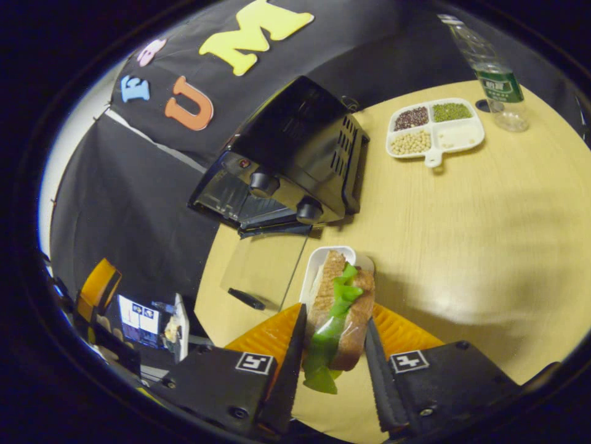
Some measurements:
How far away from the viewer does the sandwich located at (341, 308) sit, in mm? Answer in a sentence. The sandwich located at (341, 308) is at a depth of 106 millimetres.
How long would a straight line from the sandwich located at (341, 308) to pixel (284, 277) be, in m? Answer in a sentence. Going straight from the sandwich located at (341, 308) to pixel (284, 277) covers 0.240 metres.
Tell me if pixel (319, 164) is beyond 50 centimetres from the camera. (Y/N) N
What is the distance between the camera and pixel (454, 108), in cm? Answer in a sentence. From where the picture was taken, pixel (454, 108) is about 18.2 centimetres away.
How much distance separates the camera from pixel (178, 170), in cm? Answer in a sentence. Seen from the camera, pixel (178, 170) lies at a depth of 98.6 centimetres.
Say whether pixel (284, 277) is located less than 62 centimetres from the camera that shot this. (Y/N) Y
